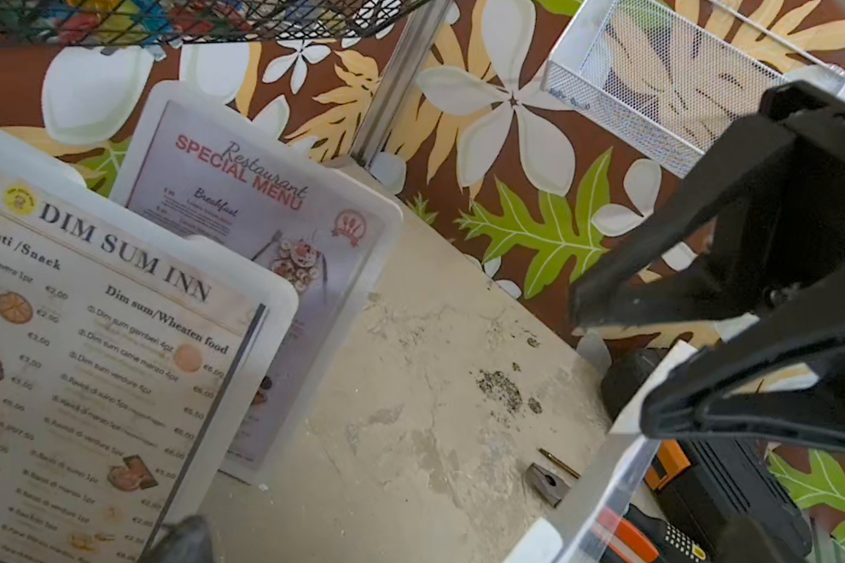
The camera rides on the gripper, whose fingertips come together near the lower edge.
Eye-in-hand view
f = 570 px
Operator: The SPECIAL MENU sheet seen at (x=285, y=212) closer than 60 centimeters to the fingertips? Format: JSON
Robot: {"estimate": true}
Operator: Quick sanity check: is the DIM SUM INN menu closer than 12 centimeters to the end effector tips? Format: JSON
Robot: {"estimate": false}
